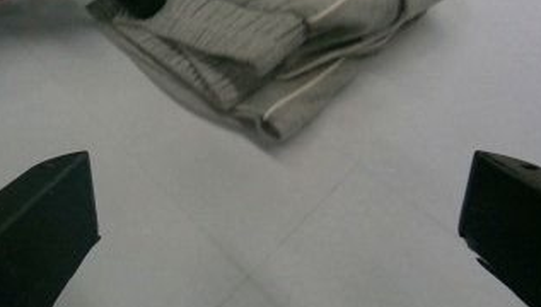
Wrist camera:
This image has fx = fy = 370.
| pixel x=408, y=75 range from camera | 26.1 cm. |
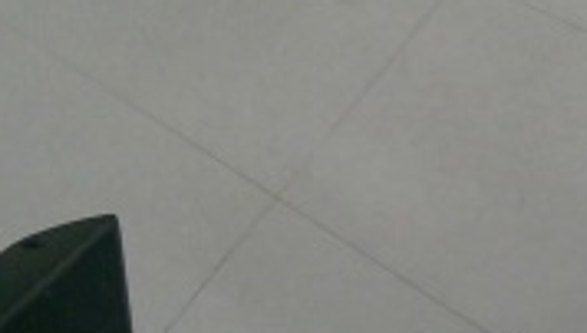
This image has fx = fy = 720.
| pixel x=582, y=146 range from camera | 18.6 cm. |
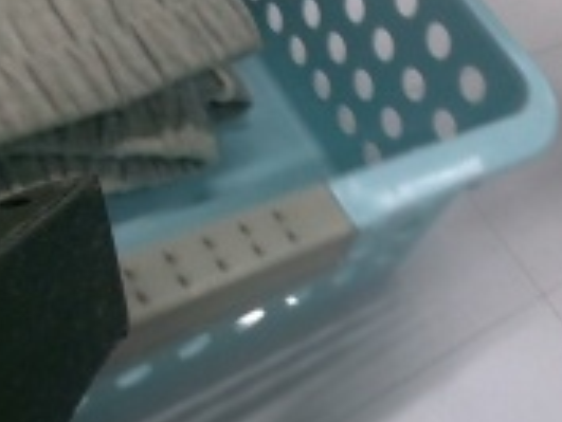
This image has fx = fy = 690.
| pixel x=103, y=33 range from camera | 18.3 cm. |
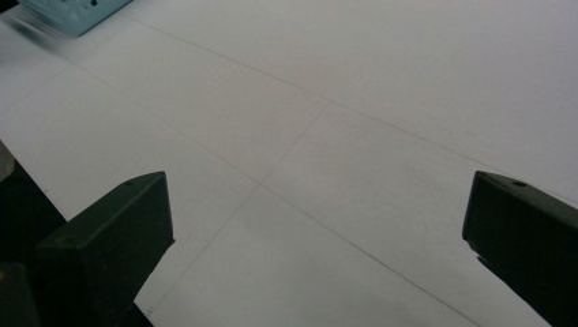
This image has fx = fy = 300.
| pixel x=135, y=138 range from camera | 26.6 cm. |
